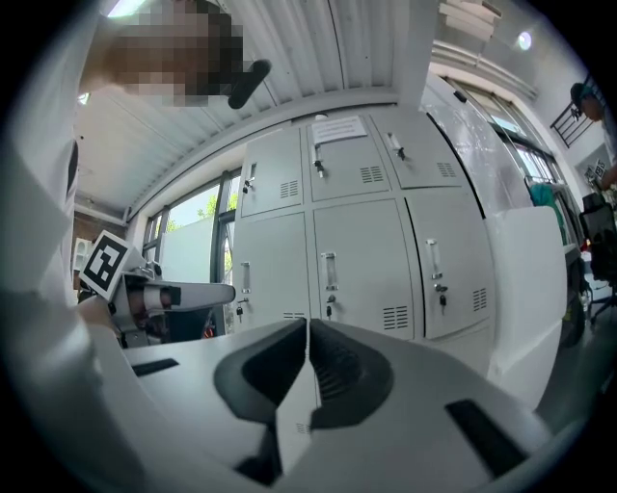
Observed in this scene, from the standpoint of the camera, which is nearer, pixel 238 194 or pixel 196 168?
pixel 238 194

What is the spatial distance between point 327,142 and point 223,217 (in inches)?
56.19

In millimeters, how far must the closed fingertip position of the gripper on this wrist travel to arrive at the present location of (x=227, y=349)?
61

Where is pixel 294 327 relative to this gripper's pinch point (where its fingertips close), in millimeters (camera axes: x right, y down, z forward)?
(-5, 6, -8)

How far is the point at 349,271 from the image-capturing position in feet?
1.307

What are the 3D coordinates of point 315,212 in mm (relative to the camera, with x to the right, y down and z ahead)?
(17, -114, 458)

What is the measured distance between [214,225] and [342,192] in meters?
1.583

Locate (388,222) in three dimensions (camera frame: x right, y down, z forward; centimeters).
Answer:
(23.0, -7.3, 39.4)

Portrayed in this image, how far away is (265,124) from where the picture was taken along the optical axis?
48.34 inches

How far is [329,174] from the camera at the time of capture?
1.552ft

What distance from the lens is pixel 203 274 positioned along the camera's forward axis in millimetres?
1538

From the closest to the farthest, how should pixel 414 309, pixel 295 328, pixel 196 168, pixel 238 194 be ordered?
pixel 295 328
pixel 414 309
pixel 238 194
pixel 196 168

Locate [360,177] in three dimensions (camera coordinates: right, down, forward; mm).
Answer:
(165, -234, 443)

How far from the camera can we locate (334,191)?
0.456 meters

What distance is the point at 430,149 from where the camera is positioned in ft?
1.289

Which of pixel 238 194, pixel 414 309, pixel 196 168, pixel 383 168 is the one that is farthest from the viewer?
pixel 196 168

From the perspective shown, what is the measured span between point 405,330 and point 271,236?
500mm

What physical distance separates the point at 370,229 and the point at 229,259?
5.076ft

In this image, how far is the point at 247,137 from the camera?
1.321 m

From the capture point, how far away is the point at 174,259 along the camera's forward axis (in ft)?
5.805

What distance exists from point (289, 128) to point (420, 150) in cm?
57.7

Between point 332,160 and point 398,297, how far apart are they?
0.501m

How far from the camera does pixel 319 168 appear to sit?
465 mm

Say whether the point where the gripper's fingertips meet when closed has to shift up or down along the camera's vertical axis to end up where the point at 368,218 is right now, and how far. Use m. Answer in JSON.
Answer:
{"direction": "up", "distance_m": 0.142}

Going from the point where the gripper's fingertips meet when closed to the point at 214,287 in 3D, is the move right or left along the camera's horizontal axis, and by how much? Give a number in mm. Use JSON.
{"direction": "left", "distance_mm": 108}

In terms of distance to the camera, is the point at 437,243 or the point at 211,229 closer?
the point at 437,243

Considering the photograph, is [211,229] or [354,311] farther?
[211,229]
